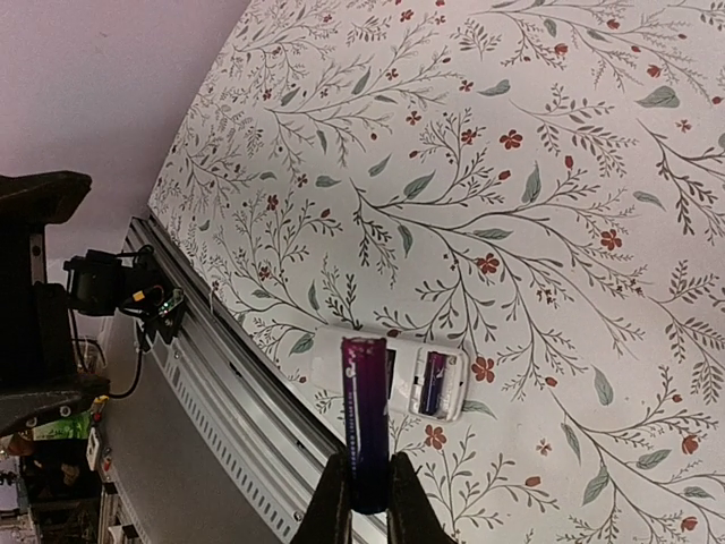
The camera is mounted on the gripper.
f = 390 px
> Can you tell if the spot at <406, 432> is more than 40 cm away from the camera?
No.
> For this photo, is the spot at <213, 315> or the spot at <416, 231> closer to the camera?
spot at <416, 231>
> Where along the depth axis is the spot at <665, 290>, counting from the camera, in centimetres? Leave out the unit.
19.0
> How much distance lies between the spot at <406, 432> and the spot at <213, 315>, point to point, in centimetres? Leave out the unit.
28.1
